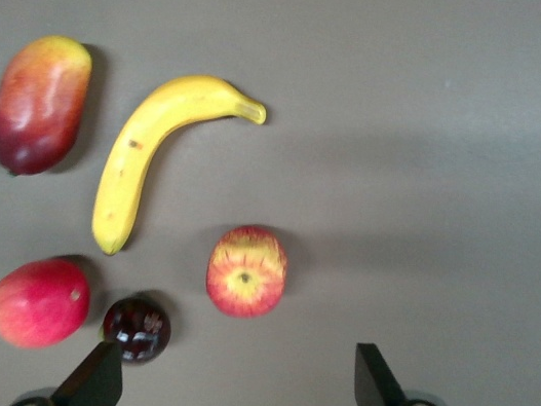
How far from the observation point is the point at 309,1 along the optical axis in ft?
1.117

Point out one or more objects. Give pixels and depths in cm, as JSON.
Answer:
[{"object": "pinkish-red round fruit", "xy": [39, 300], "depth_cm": 31.9}, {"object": "red-yellow mango", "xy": [39, 102], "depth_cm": 30.5}, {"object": "dark round fruit", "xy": [134, 329], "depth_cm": 33.5}, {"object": "curved yellow banana", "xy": [152, 148], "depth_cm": 32.8}, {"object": "apple", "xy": [246, 269], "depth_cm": 31.1}]

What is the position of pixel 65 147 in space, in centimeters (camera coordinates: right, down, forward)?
(-17.2, -4.6, 32.9)

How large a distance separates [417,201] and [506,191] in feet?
0.262

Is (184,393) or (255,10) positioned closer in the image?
(255,10)

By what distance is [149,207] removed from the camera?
37.0 cm

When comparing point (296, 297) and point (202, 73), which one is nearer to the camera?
point (202, 73)

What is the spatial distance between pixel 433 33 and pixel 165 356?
387 mm

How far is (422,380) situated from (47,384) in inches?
15.03

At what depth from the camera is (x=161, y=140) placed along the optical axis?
33.6 cm

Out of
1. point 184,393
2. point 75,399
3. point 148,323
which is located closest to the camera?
point 75,399

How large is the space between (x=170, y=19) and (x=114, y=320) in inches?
10.41

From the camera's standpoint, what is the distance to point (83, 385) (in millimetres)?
116

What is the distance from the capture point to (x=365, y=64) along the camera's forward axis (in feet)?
1.137

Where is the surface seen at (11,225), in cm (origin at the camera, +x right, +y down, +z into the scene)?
(-24.9, 2.2, 37.5)

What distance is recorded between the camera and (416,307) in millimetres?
378

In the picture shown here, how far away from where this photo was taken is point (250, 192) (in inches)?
14.40

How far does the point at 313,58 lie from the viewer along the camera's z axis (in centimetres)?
34.7
